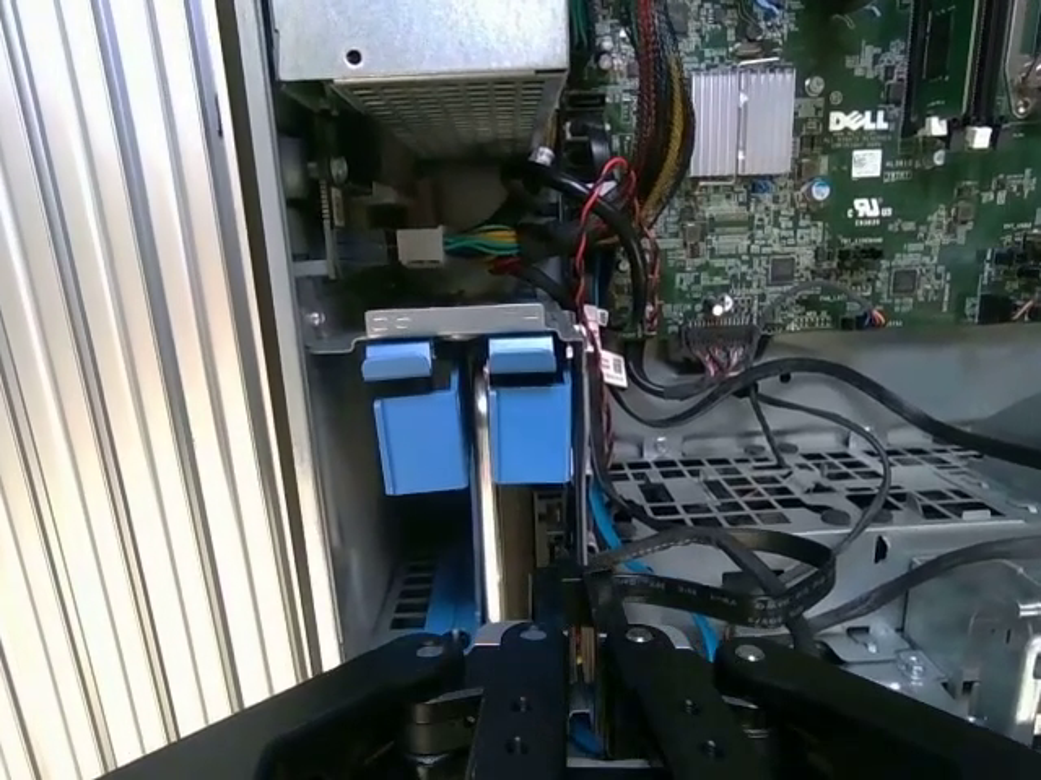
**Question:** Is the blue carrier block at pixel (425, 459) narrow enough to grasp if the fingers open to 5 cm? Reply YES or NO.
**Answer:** YES.

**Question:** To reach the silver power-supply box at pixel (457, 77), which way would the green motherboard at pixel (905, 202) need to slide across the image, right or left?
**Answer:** Left.

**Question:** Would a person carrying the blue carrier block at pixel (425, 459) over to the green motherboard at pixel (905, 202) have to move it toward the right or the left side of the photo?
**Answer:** Right.

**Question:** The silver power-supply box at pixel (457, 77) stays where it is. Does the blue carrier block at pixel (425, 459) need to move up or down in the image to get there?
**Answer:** Up.

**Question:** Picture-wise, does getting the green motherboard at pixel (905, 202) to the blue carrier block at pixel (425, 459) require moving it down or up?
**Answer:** Down.

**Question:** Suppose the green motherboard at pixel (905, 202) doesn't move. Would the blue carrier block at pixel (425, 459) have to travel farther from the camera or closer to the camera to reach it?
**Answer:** Farther.

